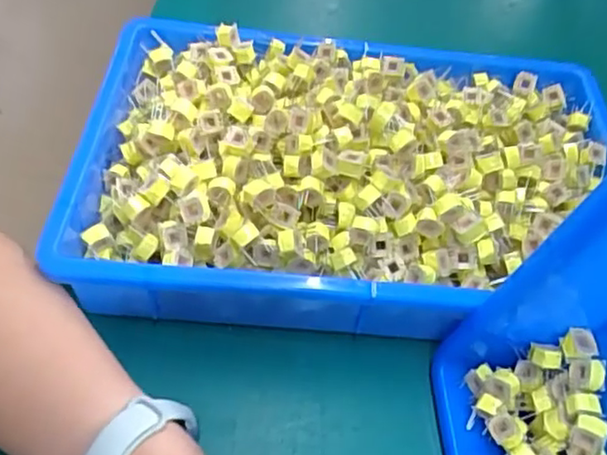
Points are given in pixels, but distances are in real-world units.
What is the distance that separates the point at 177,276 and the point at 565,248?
19.7cm

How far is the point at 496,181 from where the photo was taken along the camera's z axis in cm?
40.2

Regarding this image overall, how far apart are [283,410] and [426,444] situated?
8.4cm

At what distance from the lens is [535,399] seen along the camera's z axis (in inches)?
13.54

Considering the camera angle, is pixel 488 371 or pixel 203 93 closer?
pixel 488 371

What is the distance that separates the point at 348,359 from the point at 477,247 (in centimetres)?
10.3

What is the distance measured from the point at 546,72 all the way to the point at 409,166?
177 millimetres

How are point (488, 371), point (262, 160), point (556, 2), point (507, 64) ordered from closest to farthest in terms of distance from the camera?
point (488, 371) → point (262, 160) → point (507, 64) → point (556, 2)

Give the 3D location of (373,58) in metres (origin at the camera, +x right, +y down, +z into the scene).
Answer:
(0.052, -0.125, 0.474)

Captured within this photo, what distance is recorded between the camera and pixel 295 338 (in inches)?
15.64

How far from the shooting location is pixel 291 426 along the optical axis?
1.172 feet

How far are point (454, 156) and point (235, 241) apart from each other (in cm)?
14.9

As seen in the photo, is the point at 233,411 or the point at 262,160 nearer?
the point at 233,411

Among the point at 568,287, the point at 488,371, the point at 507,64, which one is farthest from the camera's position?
the point at 507,64

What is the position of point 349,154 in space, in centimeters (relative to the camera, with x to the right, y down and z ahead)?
(2.7, -4.3, 38.2)

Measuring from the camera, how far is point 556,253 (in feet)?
0.988

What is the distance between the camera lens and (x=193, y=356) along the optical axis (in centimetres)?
38.4

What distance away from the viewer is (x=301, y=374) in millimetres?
380

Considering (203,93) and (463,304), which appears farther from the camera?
(203,93)

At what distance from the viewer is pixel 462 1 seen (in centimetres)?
99.0

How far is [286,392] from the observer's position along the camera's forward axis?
37.2cm

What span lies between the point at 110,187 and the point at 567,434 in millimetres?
301

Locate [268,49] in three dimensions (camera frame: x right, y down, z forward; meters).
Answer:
(-0.026, -0.132, 0.477)
